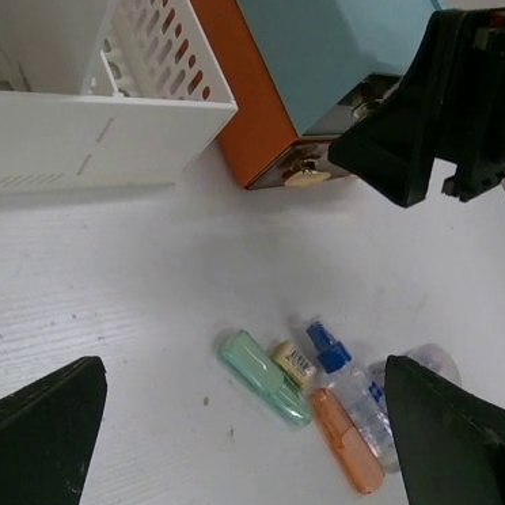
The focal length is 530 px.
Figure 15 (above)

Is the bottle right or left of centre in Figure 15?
right
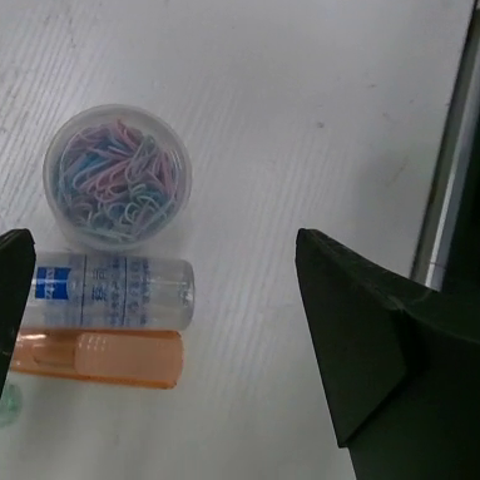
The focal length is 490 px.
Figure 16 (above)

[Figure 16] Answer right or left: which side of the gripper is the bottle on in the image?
left
